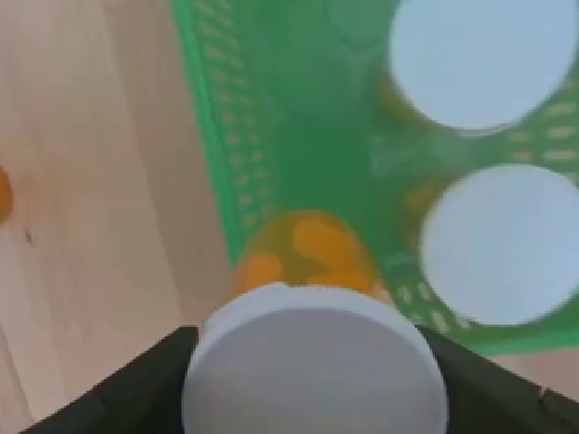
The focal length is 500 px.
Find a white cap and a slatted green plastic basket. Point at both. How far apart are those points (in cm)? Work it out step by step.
White cap: at (314, 399), depth ≈ 7.9 cm
Slatted green plastic basket: at (308, 147), depth ≈ 20.3 cm
Difference across the image ≈ 7.3 cm
Depth difference = 20.3 − 7.9 = 12.4 cm
Straight-line distance = √(difference across the image² + depth difference²) = √(7.3² + 12.4²) = 14.4 cm
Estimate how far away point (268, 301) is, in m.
0.079
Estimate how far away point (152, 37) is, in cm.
20.3
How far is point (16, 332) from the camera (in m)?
0.246
